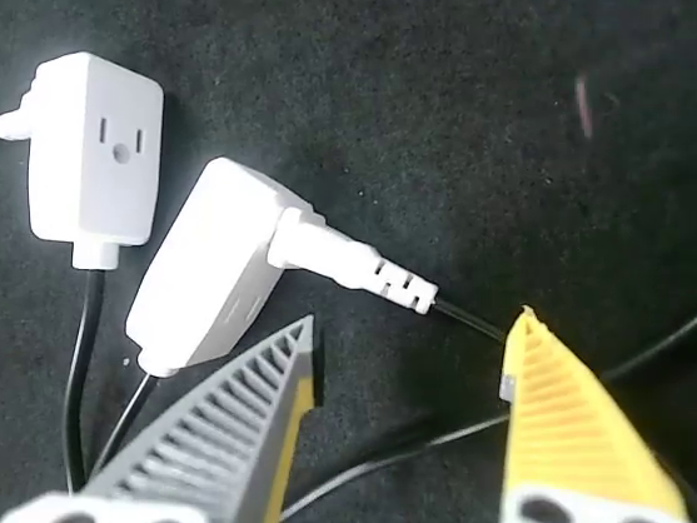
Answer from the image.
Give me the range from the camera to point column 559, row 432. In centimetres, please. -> 9.1 centimetres
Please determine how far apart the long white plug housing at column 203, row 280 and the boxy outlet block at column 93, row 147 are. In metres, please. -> 0.050 metres
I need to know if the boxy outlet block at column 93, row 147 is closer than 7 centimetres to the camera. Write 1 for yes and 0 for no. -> 0
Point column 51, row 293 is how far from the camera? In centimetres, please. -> 17.8 centimetres
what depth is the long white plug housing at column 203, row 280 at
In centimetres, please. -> 13.1 centimetres
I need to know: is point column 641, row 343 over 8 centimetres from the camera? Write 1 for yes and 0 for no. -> 1
